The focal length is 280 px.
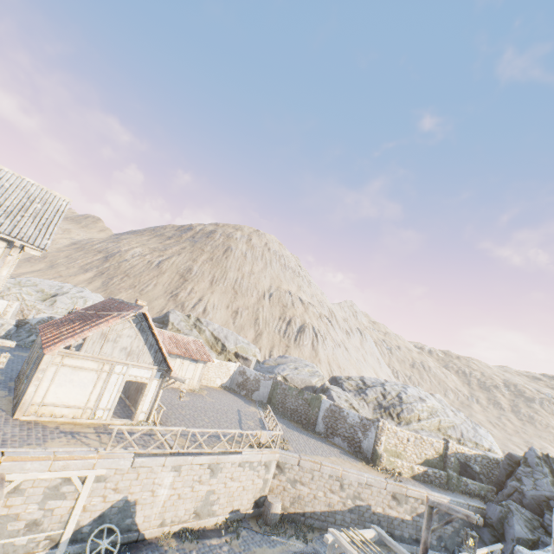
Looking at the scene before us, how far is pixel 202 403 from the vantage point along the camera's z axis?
23281 millimetres

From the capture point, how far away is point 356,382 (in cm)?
3475

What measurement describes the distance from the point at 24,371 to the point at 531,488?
31030 millimetres

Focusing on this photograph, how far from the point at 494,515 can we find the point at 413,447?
5569 mm

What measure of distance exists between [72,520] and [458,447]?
1023 inches

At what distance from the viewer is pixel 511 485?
1881 centimetres

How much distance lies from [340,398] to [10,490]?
2500cm

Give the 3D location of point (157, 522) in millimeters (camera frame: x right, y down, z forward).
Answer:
(-5356, 10963, 12375)

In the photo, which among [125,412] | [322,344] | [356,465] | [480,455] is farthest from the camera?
[322,344]

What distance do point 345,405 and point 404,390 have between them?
34.4ft

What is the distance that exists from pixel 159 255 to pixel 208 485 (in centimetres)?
7135

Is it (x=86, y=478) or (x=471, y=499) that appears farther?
(x=471, y=499)

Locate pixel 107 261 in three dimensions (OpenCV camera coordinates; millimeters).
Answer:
(-43109, -3859, 70562)

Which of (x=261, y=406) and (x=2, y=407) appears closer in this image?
(x=2, y=407)

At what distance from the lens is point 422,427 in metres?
27.5

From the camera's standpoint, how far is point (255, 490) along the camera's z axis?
1612 cm

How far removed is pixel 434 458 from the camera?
22078 millimetres

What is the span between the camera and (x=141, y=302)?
16.9 meters

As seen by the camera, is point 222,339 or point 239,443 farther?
point 222,339

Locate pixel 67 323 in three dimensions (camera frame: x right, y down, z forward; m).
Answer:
(-11.97, 2.65, 15.86)

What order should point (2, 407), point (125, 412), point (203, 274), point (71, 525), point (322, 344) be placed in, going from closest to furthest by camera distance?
point (71, 525) → point (2, 407) → point (125, 412) → point (322, 344) → point (203, 274)

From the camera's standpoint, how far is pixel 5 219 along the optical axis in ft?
37.2

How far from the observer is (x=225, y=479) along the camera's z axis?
48.4 ft
